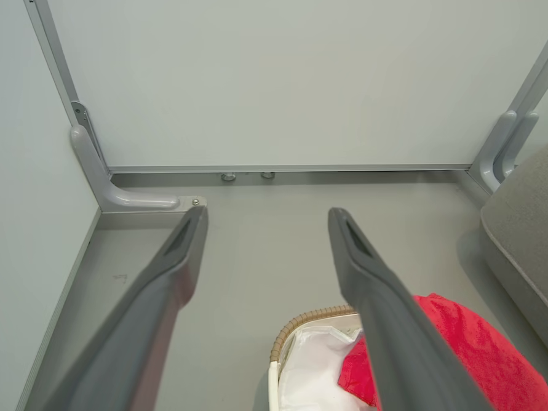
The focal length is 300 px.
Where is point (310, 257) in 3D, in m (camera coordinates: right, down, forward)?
(0.079, 0.109, 0.640)

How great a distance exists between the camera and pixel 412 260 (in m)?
0.660

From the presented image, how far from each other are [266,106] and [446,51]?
14.70 inches

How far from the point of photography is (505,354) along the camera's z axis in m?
0.358

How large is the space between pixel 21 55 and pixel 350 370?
1.963 feet

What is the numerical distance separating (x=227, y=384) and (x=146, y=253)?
0.984 ft

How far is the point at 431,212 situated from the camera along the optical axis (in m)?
0.778

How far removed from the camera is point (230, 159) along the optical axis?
697 millimetres

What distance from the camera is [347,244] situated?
0.092 metres

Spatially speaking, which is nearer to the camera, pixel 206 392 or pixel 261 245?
pixel 206 392

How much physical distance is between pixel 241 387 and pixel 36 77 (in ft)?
1.726

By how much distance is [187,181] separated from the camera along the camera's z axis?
777mm

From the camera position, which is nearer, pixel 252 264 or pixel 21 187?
pixel 21 187

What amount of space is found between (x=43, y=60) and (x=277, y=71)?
14.99 inches

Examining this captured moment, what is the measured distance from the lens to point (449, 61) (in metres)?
0.609

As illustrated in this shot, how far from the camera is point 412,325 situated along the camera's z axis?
0.068 meters

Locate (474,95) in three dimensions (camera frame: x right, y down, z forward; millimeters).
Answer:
(449, -247, 672)

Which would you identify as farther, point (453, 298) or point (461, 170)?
point (461, 170)

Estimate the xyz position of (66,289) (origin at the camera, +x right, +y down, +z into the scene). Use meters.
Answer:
(-0.321, 0.131, 0.446)

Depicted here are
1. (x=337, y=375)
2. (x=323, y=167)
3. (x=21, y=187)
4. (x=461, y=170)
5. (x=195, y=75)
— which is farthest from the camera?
(x=461, y=170)

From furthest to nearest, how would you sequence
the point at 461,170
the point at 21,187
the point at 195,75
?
1. the point at 461,170
2. the point at 195,75
3. the point at 21,187

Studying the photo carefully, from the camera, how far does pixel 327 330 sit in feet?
1.318

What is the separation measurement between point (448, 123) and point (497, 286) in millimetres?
375
